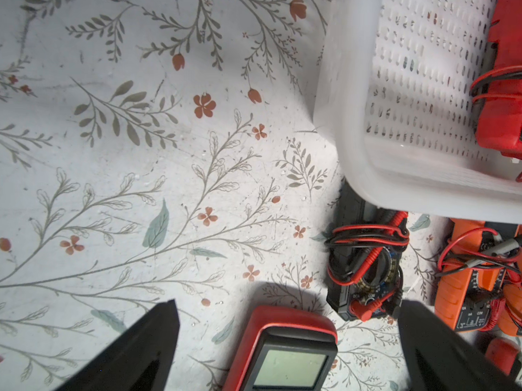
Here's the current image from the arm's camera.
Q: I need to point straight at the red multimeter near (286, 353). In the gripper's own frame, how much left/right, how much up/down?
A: Shift 1 millimetre to the right and 122 millimetres down.
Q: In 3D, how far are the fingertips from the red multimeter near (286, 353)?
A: The red multimeter near (286, 353) is 133 millimetres away.
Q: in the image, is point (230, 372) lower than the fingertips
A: Yes.
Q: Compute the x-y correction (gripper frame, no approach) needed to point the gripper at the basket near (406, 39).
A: To center the basket near (406, 39) on the tool axis, the gripper moves 116 millimetres to the right and 98 millimetres up.
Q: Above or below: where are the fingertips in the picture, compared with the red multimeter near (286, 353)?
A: The fingertips appear above the red multimeter near (286, 353) in the picture.
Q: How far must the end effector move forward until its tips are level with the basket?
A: The basket: 196 millimetres.
